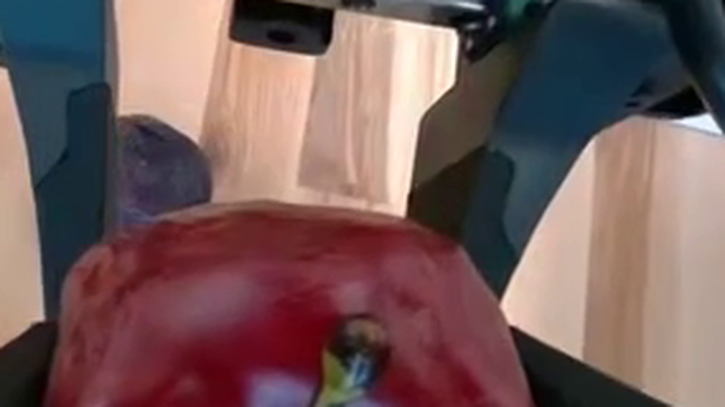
Question: How far off is the spot at pixel x=67, y=250 from whoever took this picture? Reply in plain English.
Answer: I'd say 0.122 m.

Question: Depth reading at the spot at pixel x=87, y=288? Reply in plain English.
Answer: I'd say 0.088 m.

Question: Report the depth value at the spot at pixel x=563, y=319. Reply in plain English.
Answer: About 0.367 m from the camera.

Question: what depth is the spot at pixel x=550, y=260 at
Reply in plain English.
Answer: Close to 0.372 m.

Question: How far is the spot at pixel x=85, y=186 from me, looking through this camera? Reply in plain English.
Answer: Close to 0.123 m.

Question: What is the distance between the camera and the spot at pixel x=125, y=34? Reply in plain English.
Answer: It's roughly 0.336 m from the lens.

Question: From this vantage point, how far off is the spot at pixel x=527, y=237? Reply in plain English.
Answer: Roughly 0.140 m from the viewpoint.

